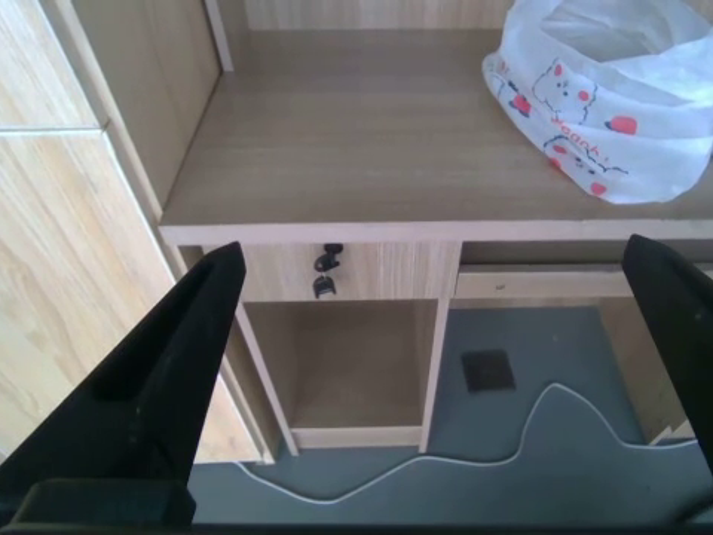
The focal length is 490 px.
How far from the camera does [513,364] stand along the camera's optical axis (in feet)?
3.54

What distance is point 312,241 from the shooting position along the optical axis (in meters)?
0.49

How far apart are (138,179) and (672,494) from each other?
106.5cm

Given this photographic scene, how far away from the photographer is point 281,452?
38.46 inches

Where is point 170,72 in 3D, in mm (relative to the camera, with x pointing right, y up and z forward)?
(-189, 198, 511)

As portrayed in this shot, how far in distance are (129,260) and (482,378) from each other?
78.9 centimetres

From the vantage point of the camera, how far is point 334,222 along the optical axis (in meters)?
0.48

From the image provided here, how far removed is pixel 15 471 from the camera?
72mm

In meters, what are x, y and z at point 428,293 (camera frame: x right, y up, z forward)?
(0.087, -0.032, 0.581)

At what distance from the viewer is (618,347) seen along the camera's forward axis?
1052 mm

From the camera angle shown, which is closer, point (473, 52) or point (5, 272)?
point (5, 272)

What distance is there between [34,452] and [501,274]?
1.736 ft

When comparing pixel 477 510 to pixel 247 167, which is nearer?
pixel 247 167

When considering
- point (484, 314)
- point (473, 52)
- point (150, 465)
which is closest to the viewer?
point (150, 465)

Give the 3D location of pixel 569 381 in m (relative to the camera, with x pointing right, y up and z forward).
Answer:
(0.473, -0.253, 1.053)

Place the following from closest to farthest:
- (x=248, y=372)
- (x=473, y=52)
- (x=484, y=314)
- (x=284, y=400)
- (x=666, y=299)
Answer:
(x=666, y=299)
(x=473, y=52)
(x=248, y=372)
(x=284, y=400)
(x=484, y=314)

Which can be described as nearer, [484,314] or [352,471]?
[352,471]

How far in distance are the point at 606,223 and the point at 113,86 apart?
0.46m

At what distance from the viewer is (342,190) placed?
20.28 inches

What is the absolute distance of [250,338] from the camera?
66.6cm

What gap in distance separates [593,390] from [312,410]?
24.12 inches

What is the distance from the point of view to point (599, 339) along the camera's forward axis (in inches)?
43.86

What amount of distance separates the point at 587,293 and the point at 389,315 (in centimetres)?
51.4
